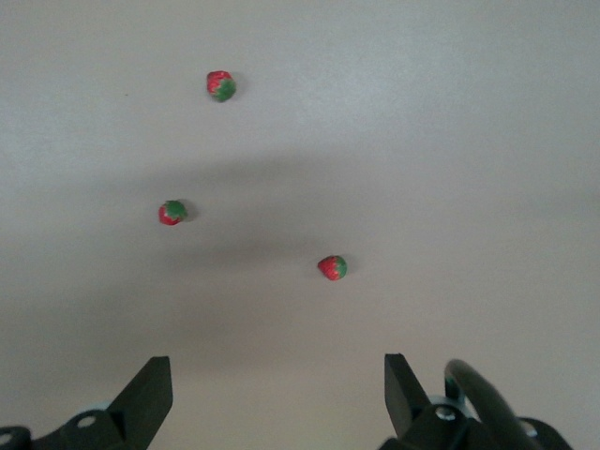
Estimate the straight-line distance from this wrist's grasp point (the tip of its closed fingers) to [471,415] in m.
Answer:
0.084

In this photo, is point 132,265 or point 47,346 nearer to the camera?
point 132,265

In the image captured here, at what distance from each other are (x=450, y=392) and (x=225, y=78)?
393 mm

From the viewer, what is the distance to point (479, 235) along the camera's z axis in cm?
48.6

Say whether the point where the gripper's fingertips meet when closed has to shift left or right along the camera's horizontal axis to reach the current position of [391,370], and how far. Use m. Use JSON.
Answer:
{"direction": "right", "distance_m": 0.044}

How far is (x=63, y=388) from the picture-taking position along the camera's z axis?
557 mm

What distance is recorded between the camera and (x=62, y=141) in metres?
0.454

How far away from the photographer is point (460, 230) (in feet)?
1.589

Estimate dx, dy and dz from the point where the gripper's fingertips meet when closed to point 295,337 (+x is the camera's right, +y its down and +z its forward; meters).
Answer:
(0.001, 0.102, 0.368)

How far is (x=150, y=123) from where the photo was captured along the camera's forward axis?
44.7 cm

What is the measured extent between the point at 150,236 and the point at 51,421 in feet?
1.203

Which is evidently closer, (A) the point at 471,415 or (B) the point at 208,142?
(A) the point at 471,415

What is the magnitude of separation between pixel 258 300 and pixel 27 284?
327 millimetres

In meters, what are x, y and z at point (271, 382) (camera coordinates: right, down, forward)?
(-0.047, 0.240, 0.554)

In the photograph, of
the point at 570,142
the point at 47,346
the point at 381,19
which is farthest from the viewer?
the point at 47,346

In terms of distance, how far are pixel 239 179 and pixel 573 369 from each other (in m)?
0.569

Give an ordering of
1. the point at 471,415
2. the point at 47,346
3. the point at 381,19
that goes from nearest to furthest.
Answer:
the point at 471,415 → the point at 381,19 → the point at 47,346

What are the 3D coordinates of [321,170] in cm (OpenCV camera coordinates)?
(2.4, -7.2, 46.3)

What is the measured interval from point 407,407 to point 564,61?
487 mm

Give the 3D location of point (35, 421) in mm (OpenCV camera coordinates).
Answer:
(-426, 311, 575)

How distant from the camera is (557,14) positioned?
412 millimetres

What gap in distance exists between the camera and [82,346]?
536mm

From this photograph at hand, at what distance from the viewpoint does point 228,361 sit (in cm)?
54.4

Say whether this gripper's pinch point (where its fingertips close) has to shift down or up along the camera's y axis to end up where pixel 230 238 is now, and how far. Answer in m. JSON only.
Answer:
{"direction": "up", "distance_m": 0.043}

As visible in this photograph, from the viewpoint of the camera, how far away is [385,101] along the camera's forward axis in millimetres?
440

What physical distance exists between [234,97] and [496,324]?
0.479 m

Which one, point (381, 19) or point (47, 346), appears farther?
point (47, 346)
